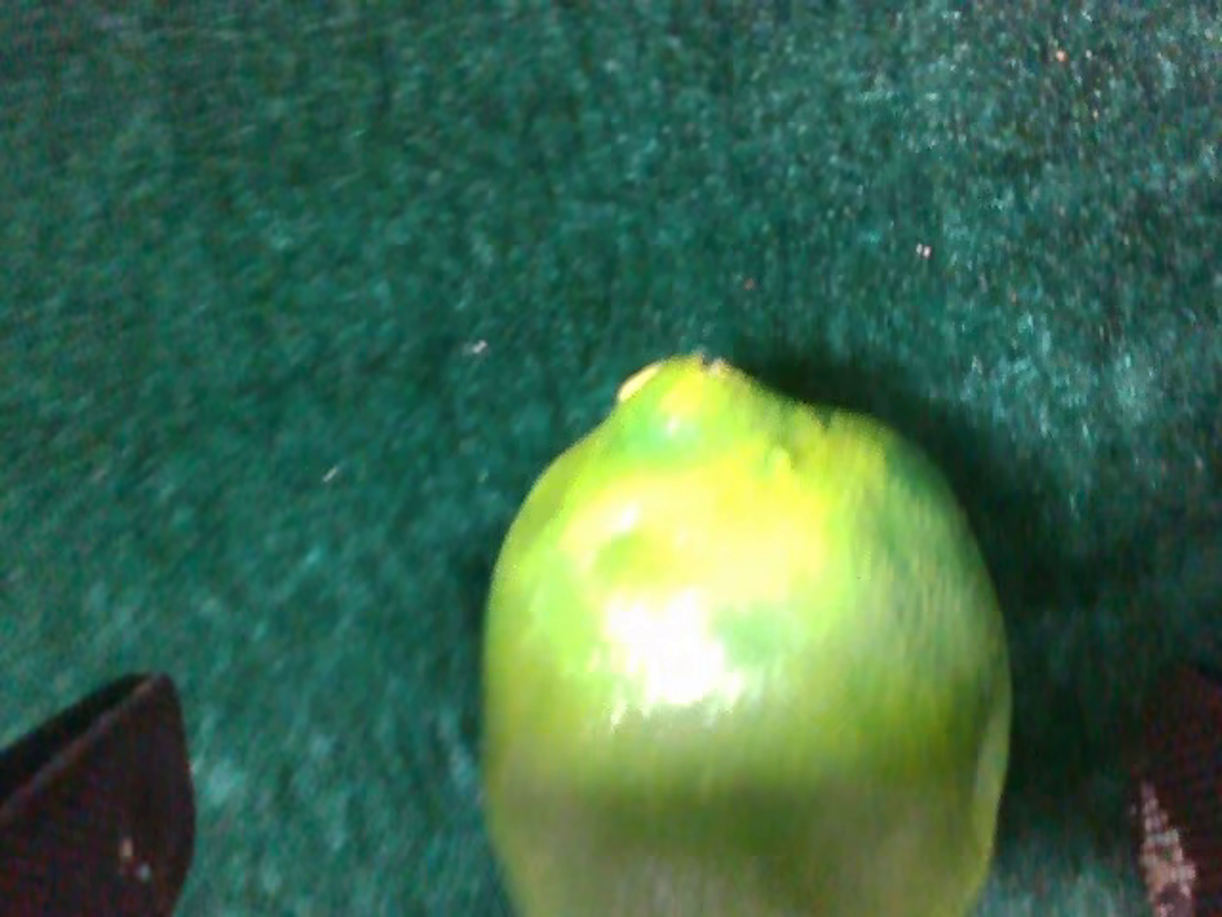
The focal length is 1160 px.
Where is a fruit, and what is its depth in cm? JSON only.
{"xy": [749, 667], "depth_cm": 11.3}
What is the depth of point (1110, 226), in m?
0.159
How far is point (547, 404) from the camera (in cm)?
16.9
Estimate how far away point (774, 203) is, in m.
0.161
